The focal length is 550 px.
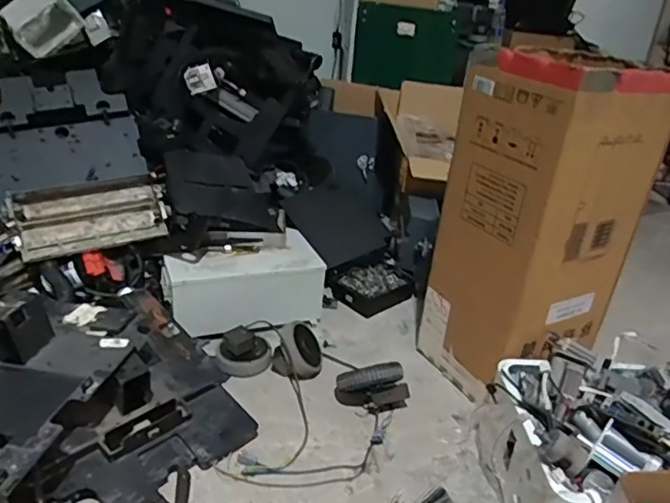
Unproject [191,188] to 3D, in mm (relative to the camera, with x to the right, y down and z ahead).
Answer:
(-419, -183, 1635)

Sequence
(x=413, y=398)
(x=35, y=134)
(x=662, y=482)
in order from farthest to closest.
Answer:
(x=35, y=134)
(x=413, y=398)
(x=662, y=482)

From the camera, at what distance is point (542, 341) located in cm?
129.7

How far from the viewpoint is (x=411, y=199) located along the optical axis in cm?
187.4

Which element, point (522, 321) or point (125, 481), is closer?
point (125, 481)

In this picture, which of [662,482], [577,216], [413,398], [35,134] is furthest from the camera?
[35,134]

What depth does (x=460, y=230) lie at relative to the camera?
1321 mm

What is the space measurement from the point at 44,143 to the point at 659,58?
248.9cm

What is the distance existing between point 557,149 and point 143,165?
1165mm

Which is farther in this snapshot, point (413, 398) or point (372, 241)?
point (372, 241)

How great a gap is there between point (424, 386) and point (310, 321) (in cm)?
39.5

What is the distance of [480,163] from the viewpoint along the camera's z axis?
1.206 meters

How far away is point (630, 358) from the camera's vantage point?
1.319 meters

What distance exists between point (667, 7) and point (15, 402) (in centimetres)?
255.5

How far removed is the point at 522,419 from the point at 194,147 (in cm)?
131.6

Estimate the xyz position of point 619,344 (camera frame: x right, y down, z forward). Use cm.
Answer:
(69.5, 22.8, 130.6)

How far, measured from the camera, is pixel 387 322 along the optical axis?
5.407ft

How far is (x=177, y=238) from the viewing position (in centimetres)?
156.6

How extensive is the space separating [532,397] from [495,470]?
0.660ft

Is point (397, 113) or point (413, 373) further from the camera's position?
point (397, 113)

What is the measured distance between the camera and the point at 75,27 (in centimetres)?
172.8

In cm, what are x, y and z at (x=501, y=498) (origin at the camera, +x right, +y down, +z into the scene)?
(35.5, 52.6, 114.9)

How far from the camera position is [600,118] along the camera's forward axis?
1.021m
